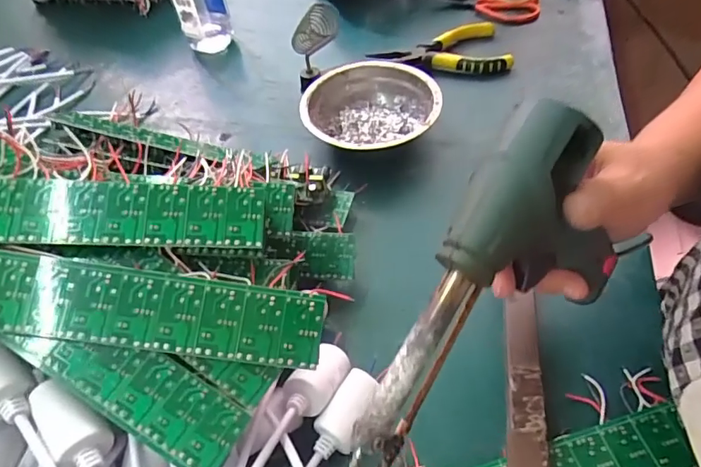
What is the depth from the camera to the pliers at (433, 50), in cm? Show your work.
Edges: (367, 55), (513, 65)
Real size across the line of sight ≈ 16.3 cm
Size in the image = √((513 - 367)² + (65 - 55)²) = 146 px
Focal length ≈ 500 px
Distance from the camera = focal length · real size / size in the image = 500 · 16.3 / 146 = 55.8 cm
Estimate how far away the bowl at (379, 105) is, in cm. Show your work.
Edges: (299, 104), (443, 103)
Real size across the line of sight ≈ 14.0 cm
Size in the image = √((443 - 299)² + (104 - 103)²) = 144 px
Distance from the camera = focal length · real size / size in the image = 500 · 14.0 / 144 = 48.6 cm
